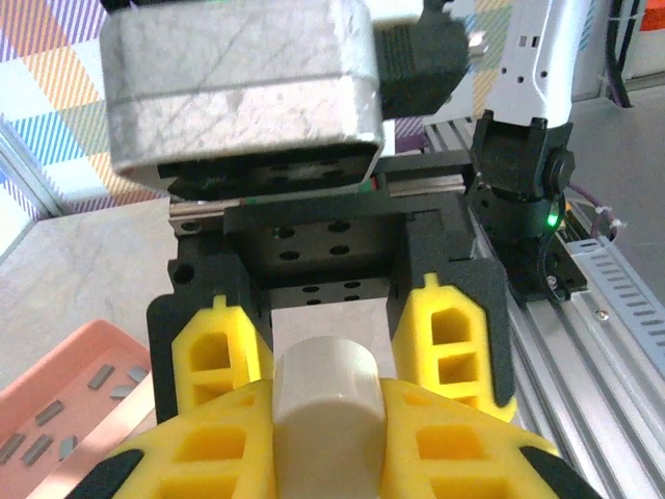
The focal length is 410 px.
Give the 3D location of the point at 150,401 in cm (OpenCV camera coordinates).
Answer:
(-17.1, 14.6, 39.2)

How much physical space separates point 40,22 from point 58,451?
0.608m

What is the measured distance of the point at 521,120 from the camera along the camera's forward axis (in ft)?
1.168

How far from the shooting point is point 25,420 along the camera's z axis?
1.366ft

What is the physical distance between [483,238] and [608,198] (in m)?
0.173

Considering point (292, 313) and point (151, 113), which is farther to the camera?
point (292, 313)

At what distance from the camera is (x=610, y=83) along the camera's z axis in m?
0.628

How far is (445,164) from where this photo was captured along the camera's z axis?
0.124 m

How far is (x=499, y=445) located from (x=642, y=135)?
690 mm

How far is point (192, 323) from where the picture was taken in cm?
11.1

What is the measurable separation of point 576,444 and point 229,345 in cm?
30.8

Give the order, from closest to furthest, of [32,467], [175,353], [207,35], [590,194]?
[207,35]
[175,353]
[32,467]
[590,194]

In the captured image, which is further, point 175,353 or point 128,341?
point 128,341

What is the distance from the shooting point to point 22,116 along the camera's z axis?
0.701 meters

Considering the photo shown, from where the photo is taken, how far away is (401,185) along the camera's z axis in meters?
0.126

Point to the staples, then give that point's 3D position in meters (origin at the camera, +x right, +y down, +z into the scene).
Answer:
(49, 413), at (-0.286, 0.167, 0.416)

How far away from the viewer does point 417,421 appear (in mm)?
71

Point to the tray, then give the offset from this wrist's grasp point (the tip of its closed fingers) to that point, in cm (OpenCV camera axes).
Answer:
(73, 363), offset (-27.9, 8.8, 35.1)

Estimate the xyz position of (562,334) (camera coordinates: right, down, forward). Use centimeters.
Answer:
(21.6, 7.6, 37.0)
